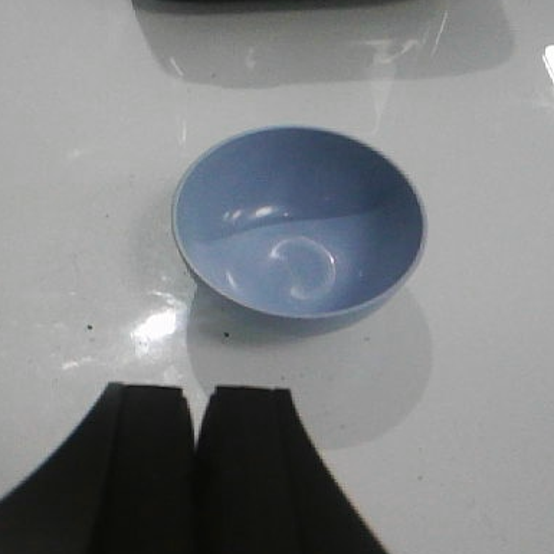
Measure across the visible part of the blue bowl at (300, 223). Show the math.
Actual size: about 13.2 cm
Edge pixels: (172, 217), (423, 228)
Size in pixels = sqrt((423 - 172)^2 + (228 - 217)^2) = 251 px
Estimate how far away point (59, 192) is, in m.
0.462
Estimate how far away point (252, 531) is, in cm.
8.0
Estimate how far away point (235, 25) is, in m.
0.559
